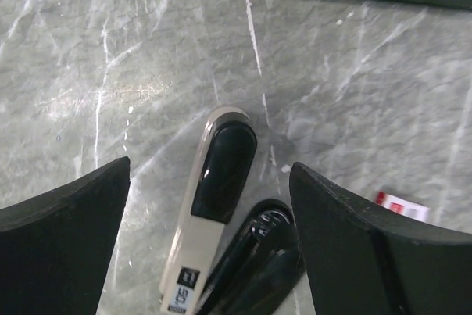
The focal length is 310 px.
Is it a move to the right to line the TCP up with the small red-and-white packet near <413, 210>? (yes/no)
Yes
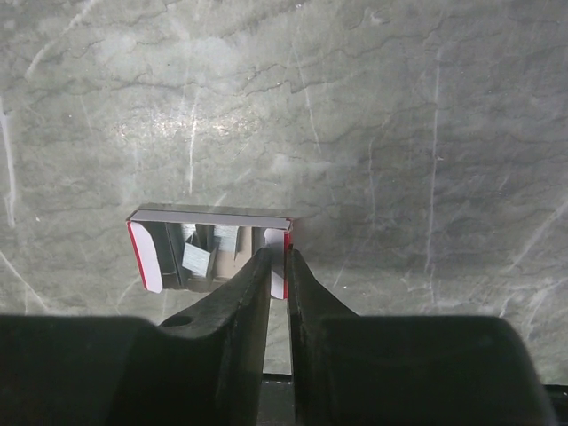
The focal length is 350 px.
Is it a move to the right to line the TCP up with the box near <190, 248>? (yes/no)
No
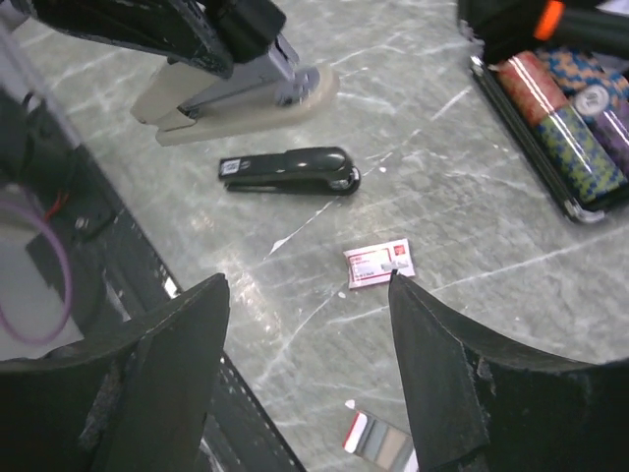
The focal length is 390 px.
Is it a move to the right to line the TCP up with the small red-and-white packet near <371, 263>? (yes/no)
Yes
